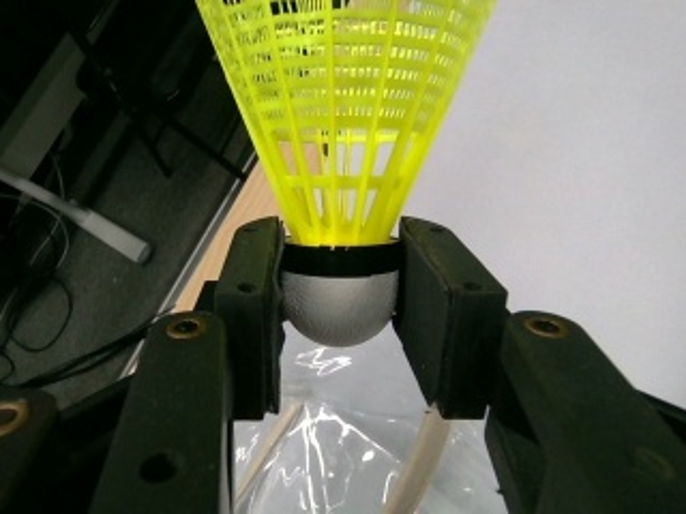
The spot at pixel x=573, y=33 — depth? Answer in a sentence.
The estimated depth of the spot at pixel x=573, y=33 from the camera is 39.2 centimeters.
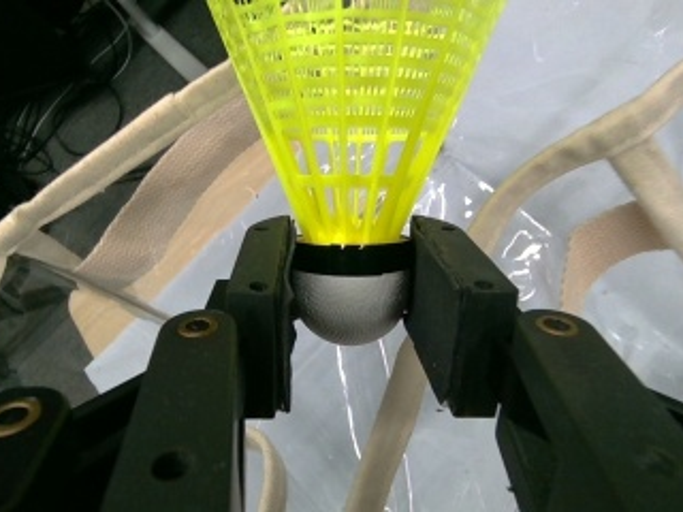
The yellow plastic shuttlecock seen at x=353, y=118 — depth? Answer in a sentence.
The estimated depth of the yellow plastic shuttlecock seen at x=353, y=118 from the camera is 7.2 centimeters.
